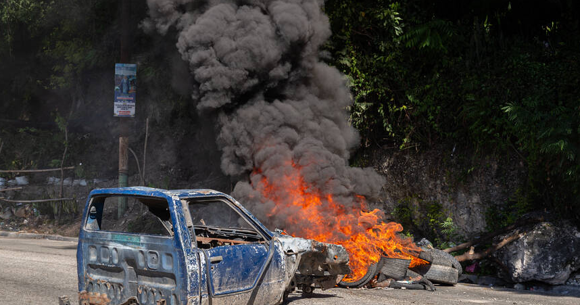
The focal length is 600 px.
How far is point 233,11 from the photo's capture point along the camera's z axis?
12.6m

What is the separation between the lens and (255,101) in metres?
12.5

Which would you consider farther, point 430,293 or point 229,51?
point 229,51

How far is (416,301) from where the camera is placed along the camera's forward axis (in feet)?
25.9

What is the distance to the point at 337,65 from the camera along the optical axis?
45.3 feet

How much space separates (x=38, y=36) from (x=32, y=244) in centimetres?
1081

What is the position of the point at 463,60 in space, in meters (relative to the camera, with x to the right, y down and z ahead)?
(3.66, -1.94, 12.81)

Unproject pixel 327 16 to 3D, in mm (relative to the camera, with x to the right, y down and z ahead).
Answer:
(847, -3067, 13696)

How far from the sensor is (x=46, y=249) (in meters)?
12.8

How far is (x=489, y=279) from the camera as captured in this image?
1073 cm

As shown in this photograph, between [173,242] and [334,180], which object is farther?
[334,180]

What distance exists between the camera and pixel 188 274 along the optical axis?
18.0 feet

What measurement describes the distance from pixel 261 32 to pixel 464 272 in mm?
6119

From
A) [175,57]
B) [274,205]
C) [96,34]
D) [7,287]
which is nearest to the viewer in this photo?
[7,287]

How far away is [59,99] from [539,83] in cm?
1742

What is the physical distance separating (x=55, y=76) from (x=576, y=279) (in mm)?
18651

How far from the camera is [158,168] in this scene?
18.2 meters

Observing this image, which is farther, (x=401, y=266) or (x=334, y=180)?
(x=334, y=180)

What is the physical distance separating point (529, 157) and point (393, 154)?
3.15 m

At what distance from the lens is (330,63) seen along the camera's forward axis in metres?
13.8

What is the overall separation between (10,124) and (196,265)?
64.2ft

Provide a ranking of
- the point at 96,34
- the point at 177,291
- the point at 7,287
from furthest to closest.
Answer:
the point at 96,34, the point at 7,287, the point at 177,291

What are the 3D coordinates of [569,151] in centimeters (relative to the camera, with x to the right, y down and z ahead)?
(478, -2, 1037)
